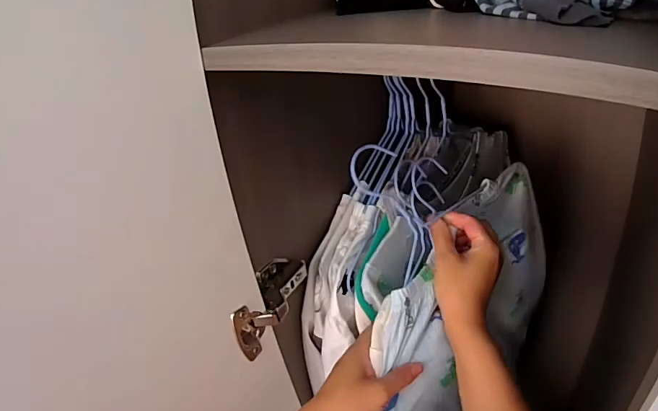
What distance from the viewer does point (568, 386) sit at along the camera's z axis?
899 mm

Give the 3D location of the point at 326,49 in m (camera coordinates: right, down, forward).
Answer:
(-0.003, -0.088, 0.241)

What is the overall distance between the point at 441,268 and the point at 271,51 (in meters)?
0.283

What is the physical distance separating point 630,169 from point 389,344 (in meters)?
0.547

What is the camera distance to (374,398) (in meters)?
0.374

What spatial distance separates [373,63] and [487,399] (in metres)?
0.310

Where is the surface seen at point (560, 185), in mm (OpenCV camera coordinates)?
(401, -36, 701)

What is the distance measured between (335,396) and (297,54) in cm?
28.5

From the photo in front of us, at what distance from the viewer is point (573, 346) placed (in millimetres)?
854

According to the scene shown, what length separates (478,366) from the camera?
0.377m

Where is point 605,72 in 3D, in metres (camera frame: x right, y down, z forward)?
(0.116, -0.058, 0.157)

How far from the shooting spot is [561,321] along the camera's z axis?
83.8 centimetres

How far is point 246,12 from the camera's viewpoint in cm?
34.8

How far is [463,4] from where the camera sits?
0.322 m

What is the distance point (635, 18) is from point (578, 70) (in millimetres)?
233

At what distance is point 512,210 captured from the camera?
533 mm

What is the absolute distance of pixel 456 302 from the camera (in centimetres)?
41.8
